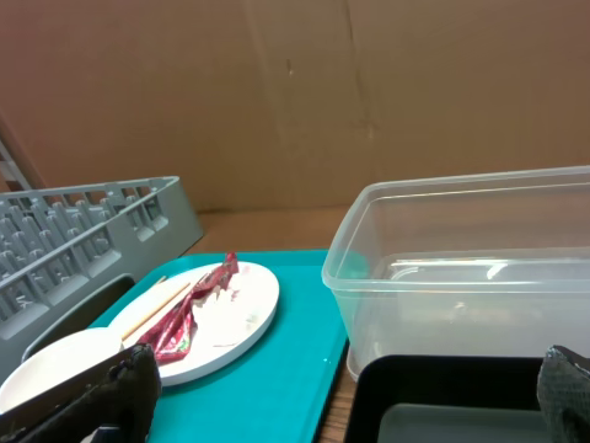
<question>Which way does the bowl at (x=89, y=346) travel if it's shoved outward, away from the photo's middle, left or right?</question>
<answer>left</answer>
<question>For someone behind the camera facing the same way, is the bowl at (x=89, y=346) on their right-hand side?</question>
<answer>no</answer>
